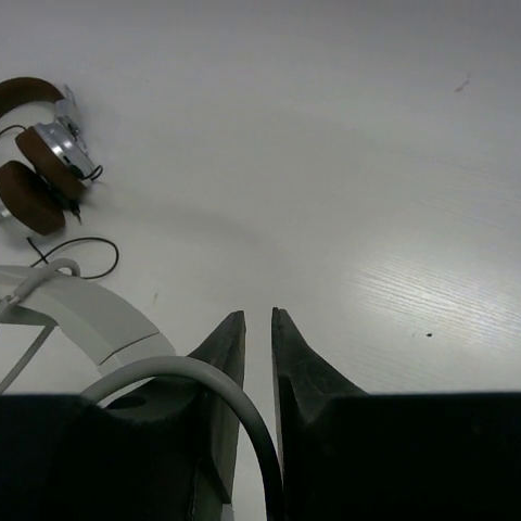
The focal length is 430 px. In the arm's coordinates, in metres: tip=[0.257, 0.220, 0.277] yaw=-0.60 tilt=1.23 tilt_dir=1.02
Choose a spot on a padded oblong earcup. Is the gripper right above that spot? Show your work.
Padded oblong earcup: at (24, 192)
Going straight down, the gripper lands at: (308, 381)
Error right in the picture ≈ -0.259 m
Error up in the picture ≈ 0.172 m
Picture right, in the arm's axes = (cos(yaw), sin(yaw)) = (cos(-0.60), sin(-0.60)) = (0.825, -0.565)
Picture up, in the arm's axes = (-sin(yaw), cos(yaw)) = (0.565, 0.825)
Move = error right * picture right + error up * picture up = -0.259 * (0.825, -0.565) + 0.172 * (0.565, 0.825) = (-0.116, 0.288) m
Target = tip + move = (0.257, 0.220) + (-0.116, 0.288) = (0.141, 0.508) m
Distance to move = sqrt((-0.116)^2 + 0.288^2) = 0.310 m
Lined up (within 0.02 m)? 0.310 >= 0.02, so no
